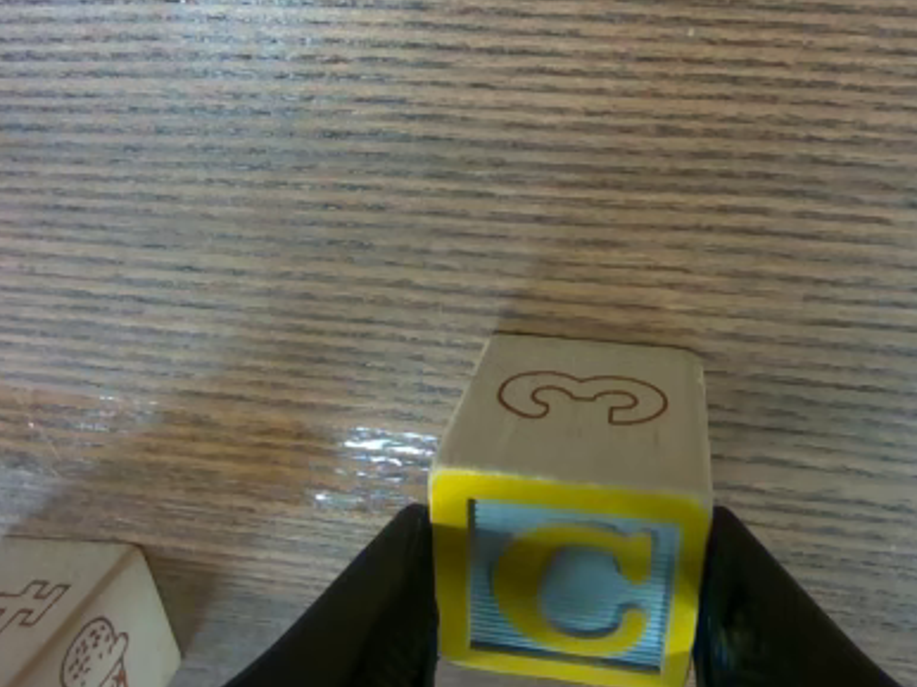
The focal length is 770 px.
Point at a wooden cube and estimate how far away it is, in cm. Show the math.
Pixel: (571, 467)
Opposite edges: (431, 499), (708, 523)
Apparent size = √((708 - 431)² + (523 - 499)²) = 278 px
True size ≈ 2.9 cm
Depth = focal length · true size / apparent size = 770 · 2.9 / 278 = 8.0 cm
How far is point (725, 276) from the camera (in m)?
0.101
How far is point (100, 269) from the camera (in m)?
0.113
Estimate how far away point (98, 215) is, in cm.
10.9
